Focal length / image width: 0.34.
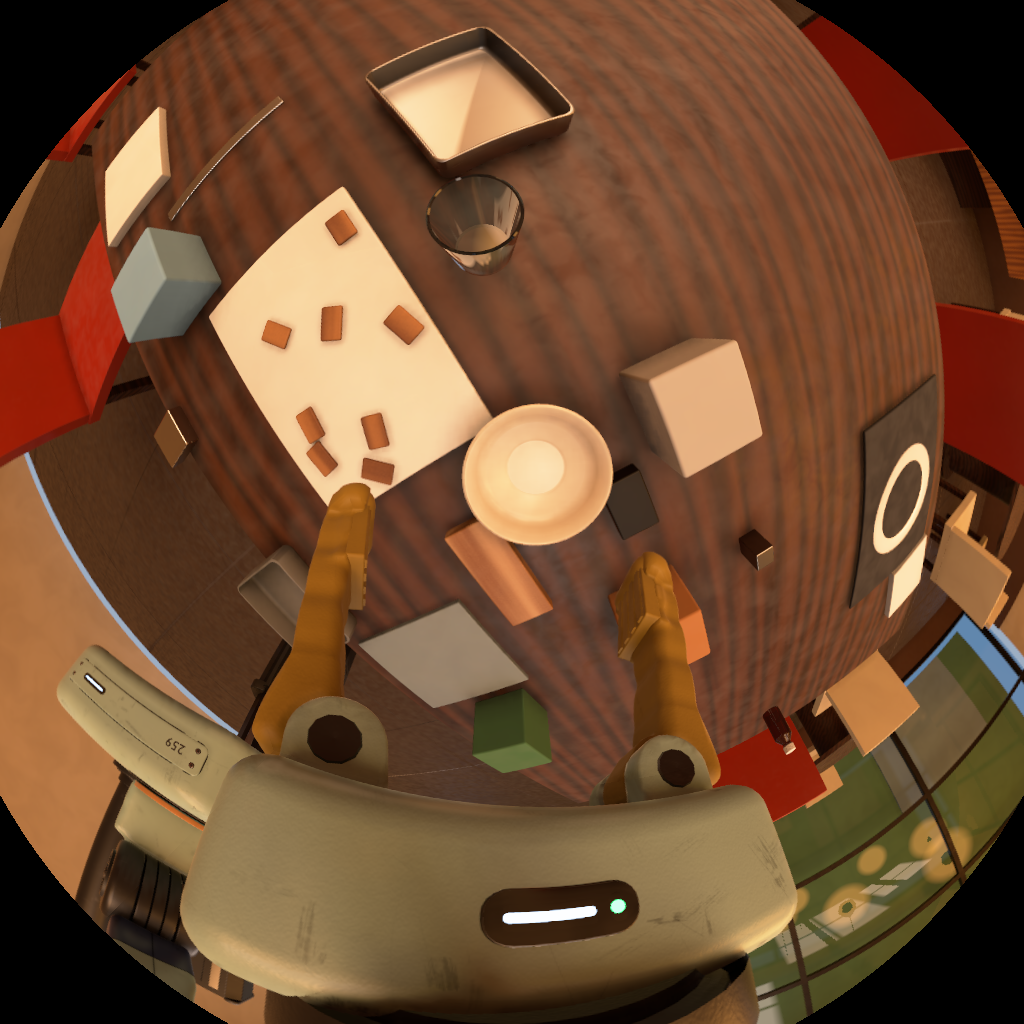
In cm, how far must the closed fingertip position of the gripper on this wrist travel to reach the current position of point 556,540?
16.9

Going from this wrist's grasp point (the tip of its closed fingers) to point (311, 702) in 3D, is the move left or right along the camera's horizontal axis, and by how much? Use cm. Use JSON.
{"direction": "left", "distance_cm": 3.2}

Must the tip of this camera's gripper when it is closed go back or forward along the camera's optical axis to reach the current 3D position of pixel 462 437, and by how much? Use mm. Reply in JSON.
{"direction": "forward", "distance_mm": 150}

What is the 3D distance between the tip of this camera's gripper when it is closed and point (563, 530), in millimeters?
174

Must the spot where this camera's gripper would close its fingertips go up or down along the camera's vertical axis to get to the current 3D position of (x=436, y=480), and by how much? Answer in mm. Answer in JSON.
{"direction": "up", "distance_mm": 43}

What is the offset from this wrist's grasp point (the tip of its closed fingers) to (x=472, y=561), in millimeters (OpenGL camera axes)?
(-35, -32, -197)

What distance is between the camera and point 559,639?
0.403m

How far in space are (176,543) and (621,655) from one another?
213.2cm

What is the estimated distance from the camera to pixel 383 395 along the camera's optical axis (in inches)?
10.49

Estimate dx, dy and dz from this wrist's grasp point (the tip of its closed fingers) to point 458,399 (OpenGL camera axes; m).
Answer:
(-0.040, 0.105, -0.136)

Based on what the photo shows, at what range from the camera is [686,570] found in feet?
1.192

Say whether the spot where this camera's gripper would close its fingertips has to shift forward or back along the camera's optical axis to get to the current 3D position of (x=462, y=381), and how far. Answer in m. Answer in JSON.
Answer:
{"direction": "forward", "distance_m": 0.129}

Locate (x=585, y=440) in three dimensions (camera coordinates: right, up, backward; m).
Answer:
(0.060, 0.058, -0.279)

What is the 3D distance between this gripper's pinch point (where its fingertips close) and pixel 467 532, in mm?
187

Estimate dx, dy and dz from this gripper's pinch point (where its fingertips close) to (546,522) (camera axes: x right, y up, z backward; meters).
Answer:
(0.033, 0.005, -0.177)

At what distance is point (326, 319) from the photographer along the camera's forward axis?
0.757 feet

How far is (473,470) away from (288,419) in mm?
181

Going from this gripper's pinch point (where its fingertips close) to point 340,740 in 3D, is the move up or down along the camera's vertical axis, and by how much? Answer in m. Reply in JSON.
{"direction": "down", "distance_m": 0.022}

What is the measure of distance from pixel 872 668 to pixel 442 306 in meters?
2.330

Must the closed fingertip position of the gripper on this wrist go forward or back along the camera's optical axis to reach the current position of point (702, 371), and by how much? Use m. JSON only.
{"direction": "forward", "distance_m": 0.069}
